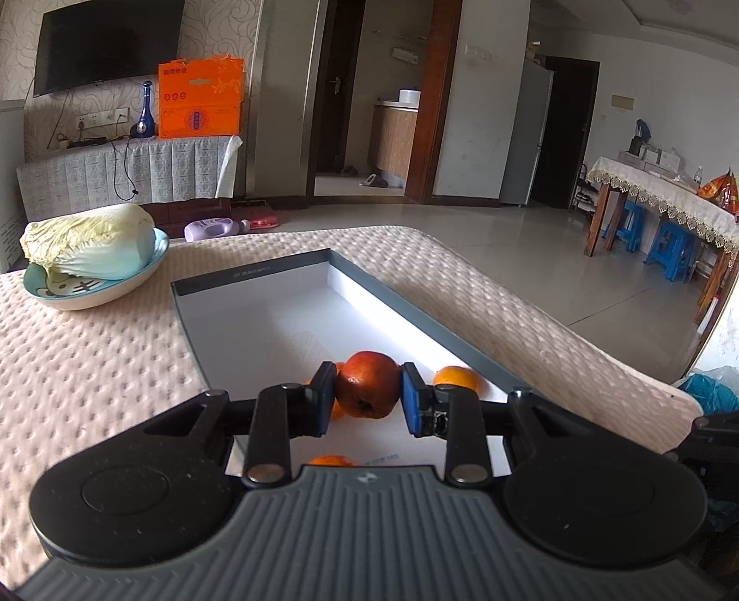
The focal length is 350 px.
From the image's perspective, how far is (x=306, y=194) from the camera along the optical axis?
2.162m

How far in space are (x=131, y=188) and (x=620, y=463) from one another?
1.782 meters

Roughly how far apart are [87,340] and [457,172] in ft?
9.150

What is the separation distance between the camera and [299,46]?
164.7 cm

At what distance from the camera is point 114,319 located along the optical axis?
0.274 metres

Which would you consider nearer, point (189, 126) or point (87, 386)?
point (87, 386)

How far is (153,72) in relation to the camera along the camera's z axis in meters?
1.310

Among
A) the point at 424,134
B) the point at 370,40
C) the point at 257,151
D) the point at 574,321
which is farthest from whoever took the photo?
the point at 370,40

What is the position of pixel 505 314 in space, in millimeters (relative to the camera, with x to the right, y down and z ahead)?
(156, 28, 372)

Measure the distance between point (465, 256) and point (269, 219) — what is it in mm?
1110

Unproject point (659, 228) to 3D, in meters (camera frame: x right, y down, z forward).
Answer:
(2.949, -0.625, 2.530)

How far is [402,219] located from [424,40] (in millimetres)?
2362

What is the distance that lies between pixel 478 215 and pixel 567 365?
263.4 cm

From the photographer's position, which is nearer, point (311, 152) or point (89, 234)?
point (89, 234)

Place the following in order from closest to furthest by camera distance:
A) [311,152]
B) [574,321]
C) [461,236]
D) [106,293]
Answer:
[106,293], [574,321], [311,152], [461,236]

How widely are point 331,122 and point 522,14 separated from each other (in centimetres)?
215.0

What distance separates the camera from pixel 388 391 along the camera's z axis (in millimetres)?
137

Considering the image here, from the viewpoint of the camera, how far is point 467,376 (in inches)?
9.17

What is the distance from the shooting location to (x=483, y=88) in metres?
2.326

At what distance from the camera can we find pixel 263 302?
1.076ft

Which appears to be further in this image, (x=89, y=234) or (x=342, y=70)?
(x=342, y=70)

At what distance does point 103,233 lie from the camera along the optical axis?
0.929 ft

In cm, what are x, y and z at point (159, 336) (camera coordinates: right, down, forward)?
(-18.8, 4.2, 26.7)
